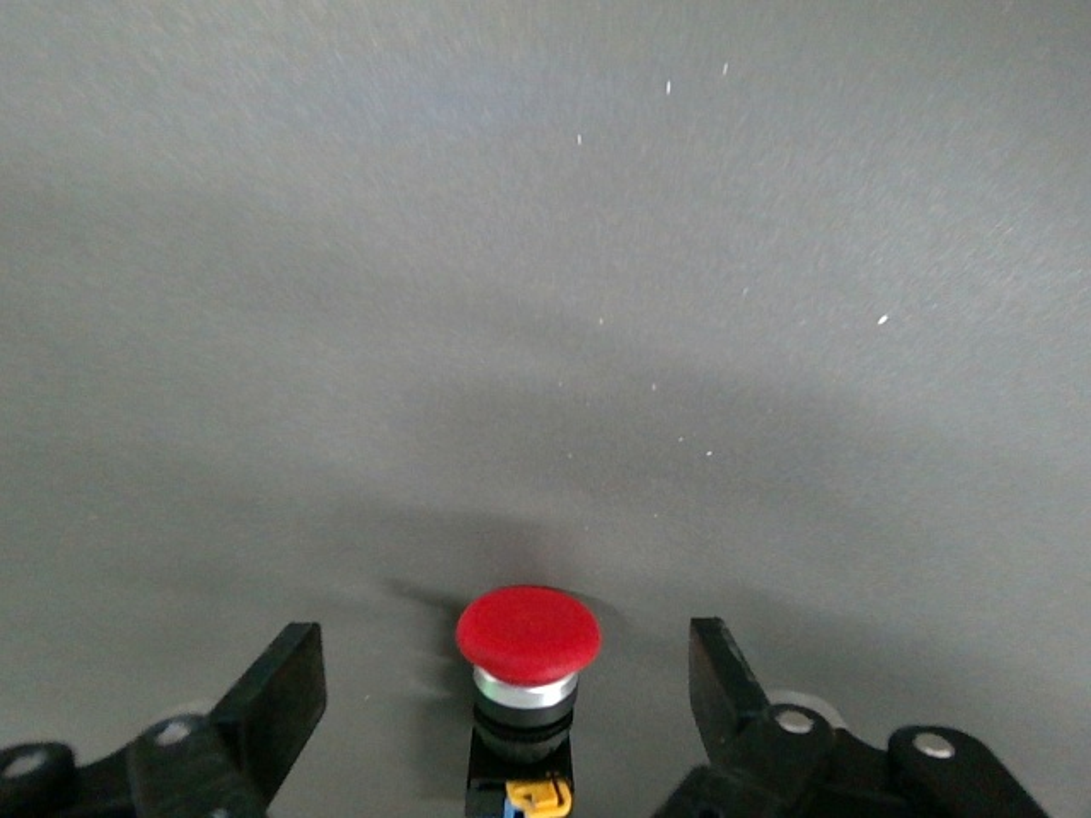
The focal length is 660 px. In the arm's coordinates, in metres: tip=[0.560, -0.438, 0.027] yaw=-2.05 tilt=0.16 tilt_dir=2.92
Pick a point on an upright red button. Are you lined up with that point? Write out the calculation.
Upright red button: pixel (527, 633)
Spot straight below the gripper: (509, 652)
Gap right in the picture ≈ 0.005 m
Gap up in the picture ≈ 0.001 m
Picture right, in the arm's axes = (cos(yaw), sin(yaw)) = (cos(-2.05), sin(-2.05)) = (-0.461, -0.887)
Picture up, in the arm's axes = (-sin(yaw), cos(yaw)) = (0.887, -0.461)
Move = gap right * picture right + gap up * picture up = 0.005 * (-0.461, -0.887) + 0.001 * (0.887, -0.461) = (-0.001, -0.005) m
Goal = tip + move = (0.560, -0.438) + (-0.001, -0.005) = (0.559, -0.443) m
Length of the move = sqrt((-0.001)^2 + (-0.005)^2) = 0.005 m
Lined up (within 0.02 m)? 0.005 < 0.02, so yes
